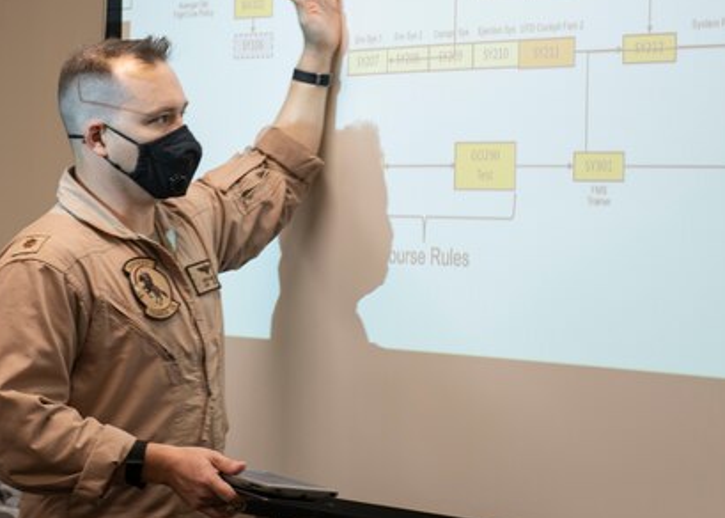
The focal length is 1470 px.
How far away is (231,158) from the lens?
2.89 m

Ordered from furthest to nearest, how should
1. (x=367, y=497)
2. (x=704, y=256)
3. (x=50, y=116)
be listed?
(x=50, y=116) > (x=367, y=497) > (x=704, y=256)

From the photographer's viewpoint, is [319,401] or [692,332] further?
[319,401]

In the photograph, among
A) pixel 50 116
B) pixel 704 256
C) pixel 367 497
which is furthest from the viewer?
pixel 50 116

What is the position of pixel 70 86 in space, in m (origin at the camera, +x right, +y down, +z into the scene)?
(-0.51, -0.30, 2.59)

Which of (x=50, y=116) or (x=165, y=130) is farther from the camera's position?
(x=50, y=116)

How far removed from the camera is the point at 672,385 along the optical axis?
2.39m

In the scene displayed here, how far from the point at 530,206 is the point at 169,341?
666mm

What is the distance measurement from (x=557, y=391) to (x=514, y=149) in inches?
16.8

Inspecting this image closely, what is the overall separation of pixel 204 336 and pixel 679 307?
0.81m

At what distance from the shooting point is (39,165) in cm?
367

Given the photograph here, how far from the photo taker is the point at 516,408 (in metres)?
2.61

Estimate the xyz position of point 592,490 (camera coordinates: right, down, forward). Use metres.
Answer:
(0.39, 0.39, 2.51)

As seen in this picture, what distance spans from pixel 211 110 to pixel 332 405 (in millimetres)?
669

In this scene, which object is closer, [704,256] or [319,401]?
[704,256]

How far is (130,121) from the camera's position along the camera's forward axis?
255 cm

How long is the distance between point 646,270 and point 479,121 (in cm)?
43

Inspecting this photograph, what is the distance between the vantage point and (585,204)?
2.49 m

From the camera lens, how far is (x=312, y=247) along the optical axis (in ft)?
9.53

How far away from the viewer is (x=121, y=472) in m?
2.35

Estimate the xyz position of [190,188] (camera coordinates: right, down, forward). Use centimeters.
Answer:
(-32, -13, 277)

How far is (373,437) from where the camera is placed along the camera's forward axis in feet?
9.27

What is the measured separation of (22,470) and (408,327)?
2.55 feet
